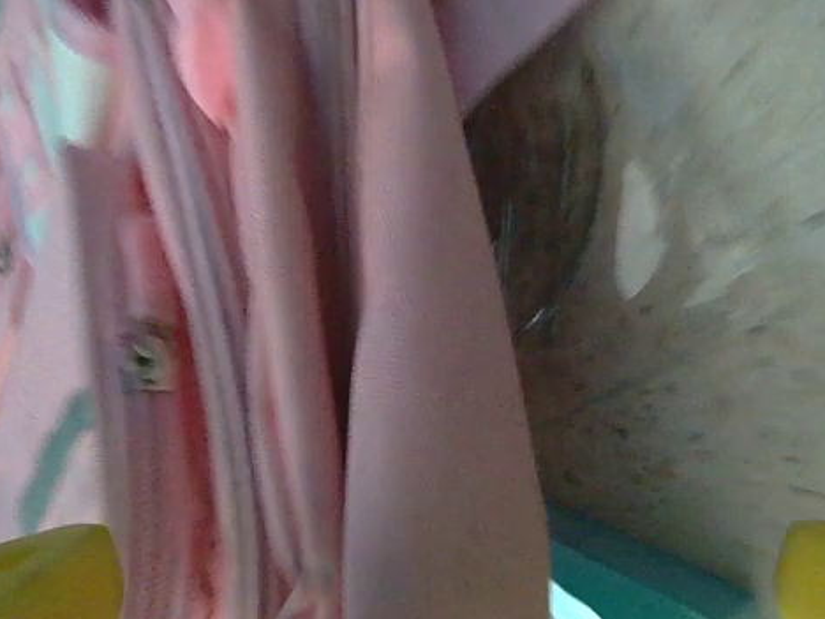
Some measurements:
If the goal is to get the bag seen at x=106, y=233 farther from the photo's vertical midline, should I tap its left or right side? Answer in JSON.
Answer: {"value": "right"}
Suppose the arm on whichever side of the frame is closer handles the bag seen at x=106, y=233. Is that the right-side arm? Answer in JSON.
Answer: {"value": "no"}
